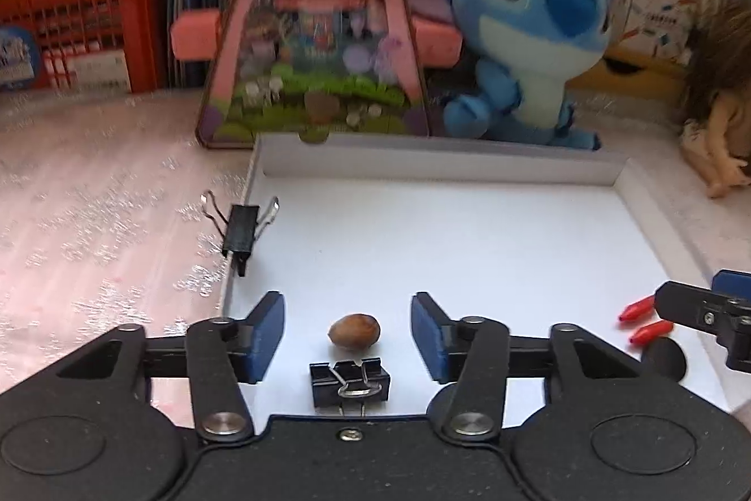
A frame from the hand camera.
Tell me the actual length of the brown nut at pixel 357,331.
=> 24 mm
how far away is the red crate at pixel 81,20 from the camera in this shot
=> 314 mm
